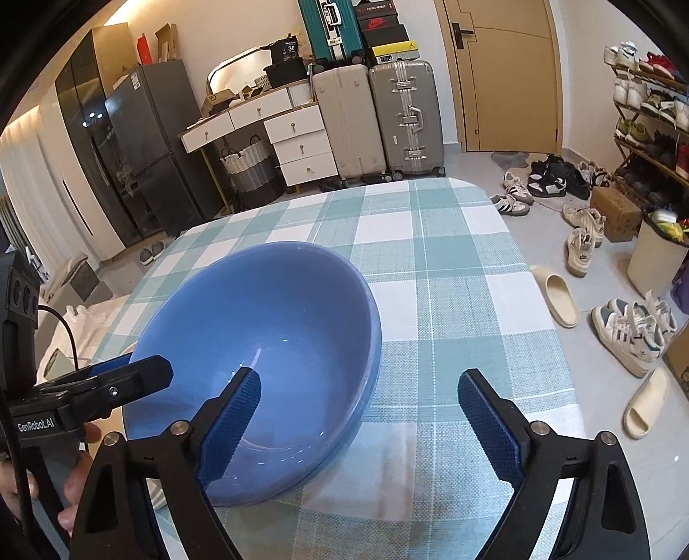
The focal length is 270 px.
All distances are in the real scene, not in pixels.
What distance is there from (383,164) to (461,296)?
1395 millimetres

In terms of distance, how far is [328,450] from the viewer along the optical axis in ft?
0.27

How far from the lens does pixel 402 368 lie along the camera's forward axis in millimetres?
193

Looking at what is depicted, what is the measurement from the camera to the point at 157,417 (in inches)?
5.00

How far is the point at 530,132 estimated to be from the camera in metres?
1.48

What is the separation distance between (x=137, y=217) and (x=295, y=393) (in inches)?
103.60

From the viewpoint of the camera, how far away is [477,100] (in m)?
1.44

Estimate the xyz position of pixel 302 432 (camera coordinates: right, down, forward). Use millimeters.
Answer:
(-29, 99, 156)

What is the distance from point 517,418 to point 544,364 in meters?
0.13

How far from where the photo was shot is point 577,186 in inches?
38.19

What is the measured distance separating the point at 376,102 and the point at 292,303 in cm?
138.9

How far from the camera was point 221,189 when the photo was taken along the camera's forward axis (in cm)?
178.0

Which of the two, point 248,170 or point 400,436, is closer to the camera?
point 400,436

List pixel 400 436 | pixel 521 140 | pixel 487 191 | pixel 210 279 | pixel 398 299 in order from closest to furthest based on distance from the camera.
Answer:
1. pixel 400 436
2. pixel 210 279
3. pixel 398 299
4. pixel 487 191
5. pixel 521 140

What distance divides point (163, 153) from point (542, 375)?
2087mm

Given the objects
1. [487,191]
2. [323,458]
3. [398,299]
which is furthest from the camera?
[487,191]

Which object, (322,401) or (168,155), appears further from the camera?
(168,155)

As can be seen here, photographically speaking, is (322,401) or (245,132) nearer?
(322,401)

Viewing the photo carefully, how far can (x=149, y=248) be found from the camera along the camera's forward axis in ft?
5.90

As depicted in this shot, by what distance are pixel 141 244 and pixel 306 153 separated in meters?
1.86

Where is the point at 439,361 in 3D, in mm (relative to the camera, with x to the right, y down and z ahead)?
(71, 61, 189)

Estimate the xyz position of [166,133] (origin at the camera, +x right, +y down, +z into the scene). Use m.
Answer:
(-1.191, -0.992, 1.329)

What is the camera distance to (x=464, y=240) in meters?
0.28
